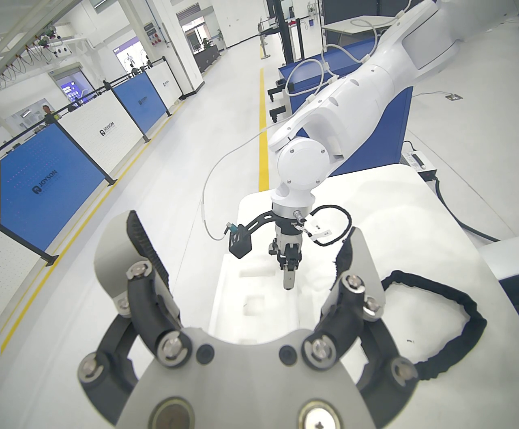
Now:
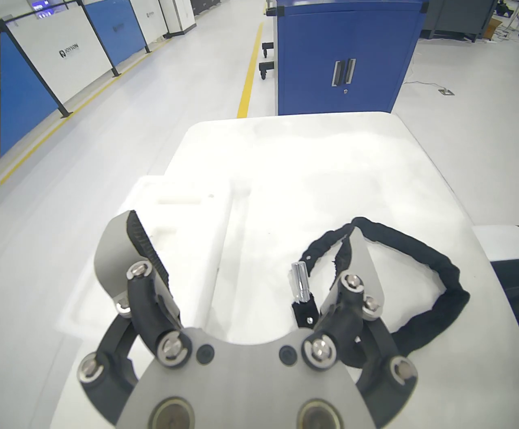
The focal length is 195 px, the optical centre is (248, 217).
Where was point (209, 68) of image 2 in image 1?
[225, 121]
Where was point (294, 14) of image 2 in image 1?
[302, 87]
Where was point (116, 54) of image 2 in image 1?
[144, 123]
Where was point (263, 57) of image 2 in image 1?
[271, 102]
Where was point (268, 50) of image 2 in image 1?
[274, 95]
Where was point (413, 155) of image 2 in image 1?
[430, 204]
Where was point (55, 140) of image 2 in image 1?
[107, 206]
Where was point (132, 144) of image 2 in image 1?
[174, 202]
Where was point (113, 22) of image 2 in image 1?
[138, 97]
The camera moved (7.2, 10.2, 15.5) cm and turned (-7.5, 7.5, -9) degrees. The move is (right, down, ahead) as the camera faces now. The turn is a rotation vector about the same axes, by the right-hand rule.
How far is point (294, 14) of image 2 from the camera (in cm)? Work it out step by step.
In image 1: (302, 87)
Lens distortion: too large to triangulate
Depth ≈ 73.7 cm
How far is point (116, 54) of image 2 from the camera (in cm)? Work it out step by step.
In image 1: (144, 123)
Lens distortion: too large to triangulate
Depth ≈ 320.6 cm
